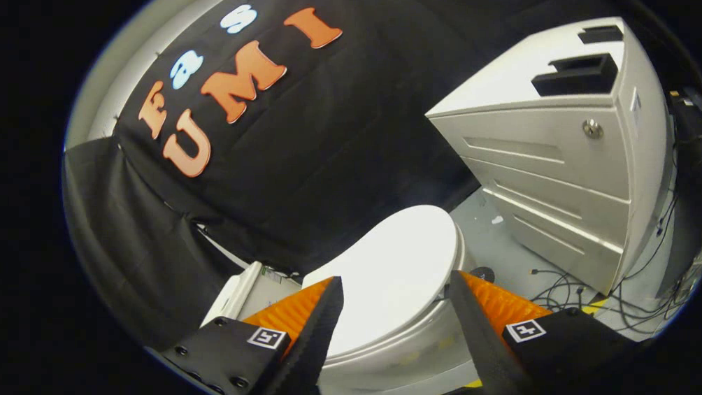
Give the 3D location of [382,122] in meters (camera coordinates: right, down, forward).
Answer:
(0.136, -0.400, 1.009)

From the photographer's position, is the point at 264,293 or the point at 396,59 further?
the point at 396,59

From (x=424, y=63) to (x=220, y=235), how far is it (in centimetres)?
164.4

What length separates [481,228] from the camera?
35.22 inches

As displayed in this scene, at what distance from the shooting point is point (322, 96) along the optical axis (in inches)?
37.33

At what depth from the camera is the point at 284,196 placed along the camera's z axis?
46.84 inches

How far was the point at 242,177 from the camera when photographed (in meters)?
1.132

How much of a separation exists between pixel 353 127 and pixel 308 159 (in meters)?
0.278

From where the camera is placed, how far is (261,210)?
48.26 inches

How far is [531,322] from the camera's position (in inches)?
2.24

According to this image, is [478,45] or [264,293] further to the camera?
[478,45]

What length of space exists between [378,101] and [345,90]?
167 millimetres

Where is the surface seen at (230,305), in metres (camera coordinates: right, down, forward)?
(-0.282, 0.273, 0.404)

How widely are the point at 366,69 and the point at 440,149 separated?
588 mm

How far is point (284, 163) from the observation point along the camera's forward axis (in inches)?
43.33

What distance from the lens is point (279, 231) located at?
1322mm

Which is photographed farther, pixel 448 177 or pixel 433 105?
pixel 448 177
